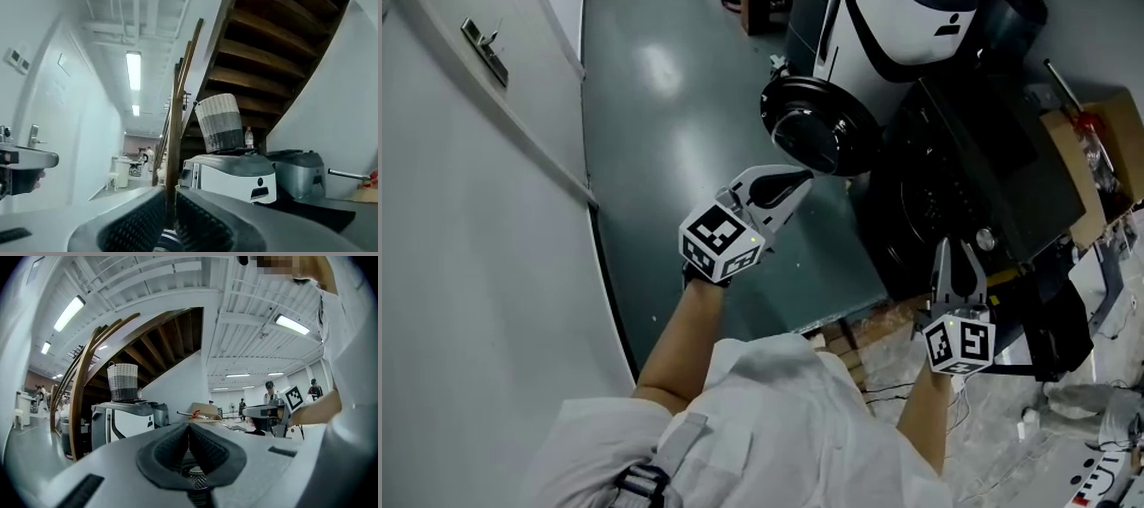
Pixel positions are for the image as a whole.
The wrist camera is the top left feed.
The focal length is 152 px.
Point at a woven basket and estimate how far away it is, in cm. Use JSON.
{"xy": [223, 122], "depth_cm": 111.6}
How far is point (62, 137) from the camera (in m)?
1.408
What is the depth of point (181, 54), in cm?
198.5
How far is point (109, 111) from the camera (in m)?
3.202
